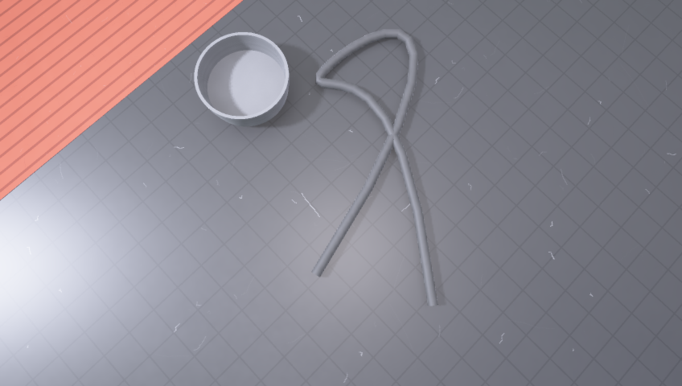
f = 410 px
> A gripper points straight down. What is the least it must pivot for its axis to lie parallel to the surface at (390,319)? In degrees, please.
90
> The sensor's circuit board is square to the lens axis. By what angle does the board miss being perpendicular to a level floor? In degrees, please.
79
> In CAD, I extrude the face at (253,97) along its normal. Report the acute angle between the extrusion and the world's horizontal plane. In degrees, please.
90
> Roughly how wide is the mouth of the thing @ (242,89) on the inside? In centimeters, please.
6
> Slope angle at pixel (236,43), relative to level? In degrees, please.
84
